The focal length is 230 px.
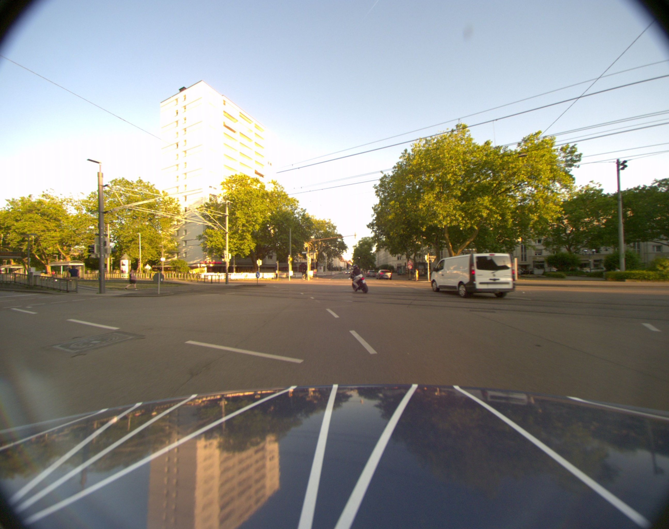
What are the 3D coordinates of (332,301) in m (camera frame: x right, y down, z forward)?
(-0.18, 1.59, 10.96)

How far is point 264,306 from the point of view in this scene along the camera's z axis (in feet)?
32.6

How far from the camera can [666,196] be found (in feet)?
129

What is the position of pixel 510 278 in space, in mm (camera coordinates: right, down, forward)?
(6701, 426, 9002)

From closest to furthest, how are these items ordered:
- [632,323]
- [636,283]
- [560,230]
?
[632,323]
[636,283]
[560,230]

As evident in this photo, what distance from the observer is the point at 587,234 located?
40.3 m

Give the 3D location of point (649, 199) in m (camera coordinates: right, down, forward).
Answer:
(53.60, -11.57, 40.13)

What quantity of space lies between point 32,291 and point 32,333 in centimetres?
1998

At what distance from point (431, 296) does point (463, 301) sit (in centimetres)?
195

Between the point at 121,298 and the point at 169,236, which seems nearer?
the point at 121,298

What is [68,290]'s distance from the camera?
16.5m

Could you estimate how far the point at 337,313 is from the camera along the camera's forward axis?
817cm

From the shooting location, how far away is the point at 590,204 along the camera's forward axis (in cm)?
4087

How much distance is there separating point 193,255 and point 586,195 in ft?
273

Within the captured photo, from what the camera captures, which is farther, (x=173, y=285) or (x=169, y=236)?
(x=169, y=236)

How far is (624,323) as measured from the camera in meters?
6.21

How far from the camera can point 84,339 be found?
238 inches

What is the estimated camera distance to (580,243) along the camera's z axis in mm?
50070

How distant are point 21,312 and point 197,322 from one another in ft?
30.4

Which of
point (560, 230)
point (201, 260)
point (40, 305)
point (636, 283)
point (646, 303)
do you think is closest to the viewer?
point (646, 303)

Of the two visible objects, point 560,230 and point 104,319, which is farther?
point 560,230

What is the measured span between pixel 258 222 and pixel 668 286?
47234mm

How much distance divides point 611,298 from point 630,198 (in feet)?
167
